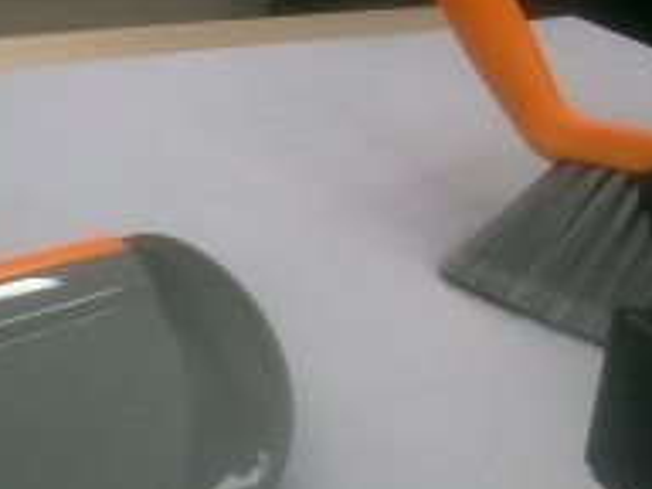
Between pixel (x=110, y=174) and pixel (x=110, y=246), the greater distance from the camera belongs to pixel (x=110, y=174).
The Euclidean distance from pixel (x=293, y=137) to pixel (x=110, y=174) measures 108 millimeters.
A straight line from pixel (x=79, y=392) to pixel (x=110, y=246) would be 71 millimeters long.
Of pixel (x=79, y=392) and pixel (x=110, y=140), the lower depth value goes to pixel (x=79, y=392).
